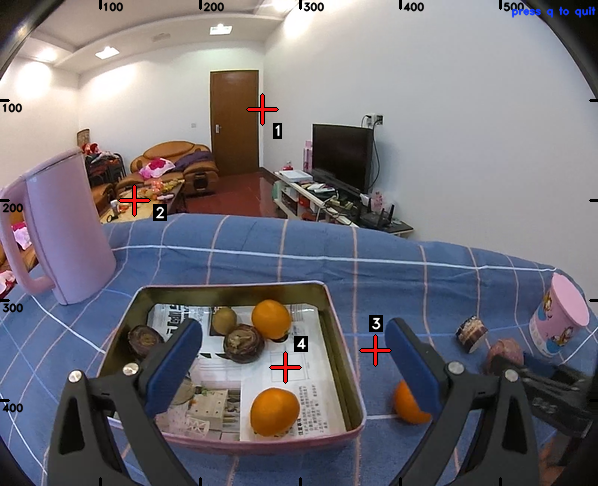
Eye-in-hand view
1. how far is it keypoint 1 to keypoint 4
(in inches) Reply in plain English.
173.1 in
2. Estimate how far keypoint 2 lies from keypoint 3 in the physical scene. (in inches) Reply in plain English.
About 78.2 in, straight-line.
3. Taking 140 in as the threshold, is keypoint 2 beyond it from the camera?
no
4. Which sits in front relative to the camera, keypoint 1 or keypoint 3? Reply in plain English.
Keypoint 3 is closest.
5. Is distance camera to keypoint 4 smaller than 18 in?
yes
